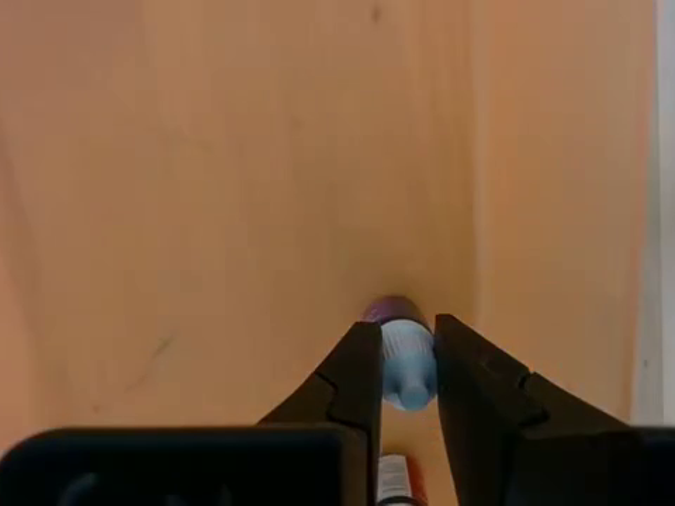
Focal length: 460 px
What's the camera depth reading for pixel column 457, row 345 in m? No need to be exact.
0.08 m.
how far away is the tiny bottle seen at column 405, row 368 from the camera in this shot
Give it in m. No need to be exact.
0.09 m.
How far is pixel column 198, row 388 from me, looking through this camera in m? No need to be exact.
0.14 m.
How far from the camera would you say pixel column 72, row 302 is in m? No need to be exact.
0.13 m.
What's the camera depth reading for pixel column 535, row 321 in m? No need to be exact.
0.13 m.
